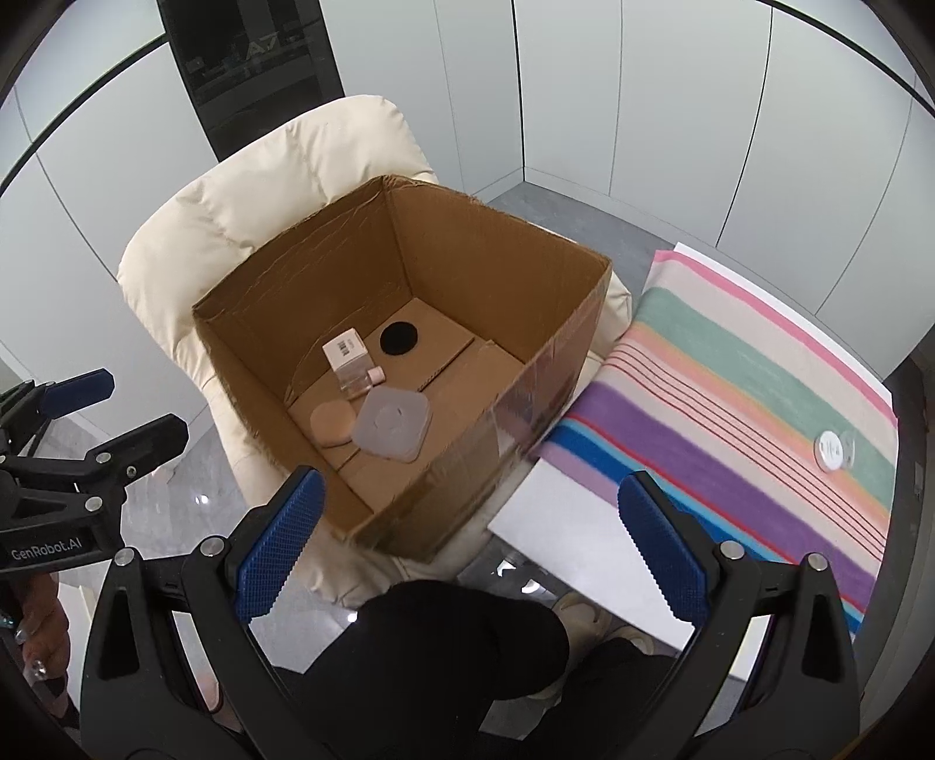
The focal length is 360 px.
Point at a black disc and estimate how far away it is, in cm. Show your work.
Pixel: (398, 338)
Edges: (379, 338), (418, 338)
Size in the image = 418 - 379 = 39 px
Physical size: about 5.7 cm
Distance from the camera = focal length * physical size / size in the image = 360 * 5.7 / 39 = 52.6 cm
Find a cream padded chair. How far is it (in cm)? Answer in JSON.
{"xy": [251, 193], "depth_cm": 40.2}
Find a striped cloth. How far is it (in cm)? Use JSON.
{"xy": [748, 397], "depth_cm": 35.6}
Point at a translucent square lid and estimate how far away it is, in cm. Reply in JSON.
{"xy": [391, 424], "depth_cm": 39.9}
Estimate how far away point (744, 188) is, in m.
0.79
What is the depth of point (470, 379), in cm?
45.7
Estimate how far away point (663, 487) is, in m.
0.32
